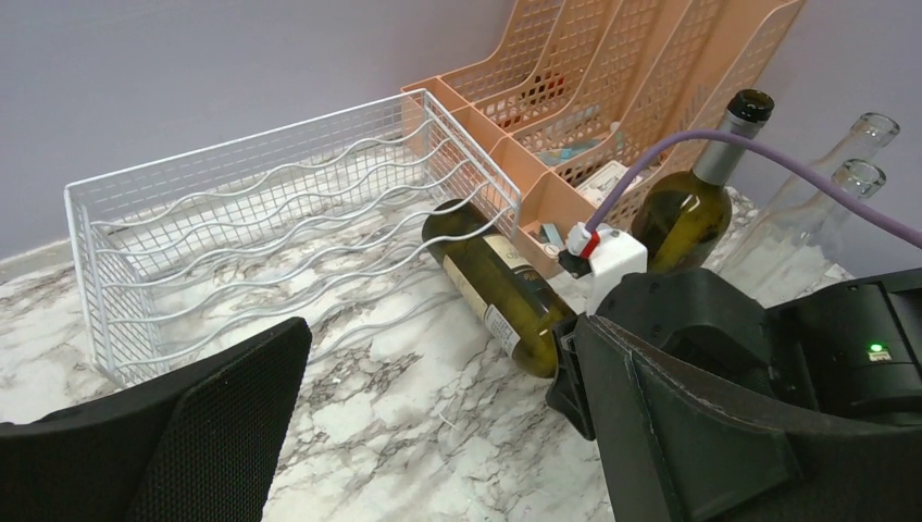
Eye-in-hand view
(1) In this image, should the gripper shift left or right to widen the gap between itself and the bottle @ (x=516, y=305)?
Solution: left
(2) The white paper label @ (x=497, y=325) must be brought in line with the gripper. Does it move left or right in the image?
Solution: left
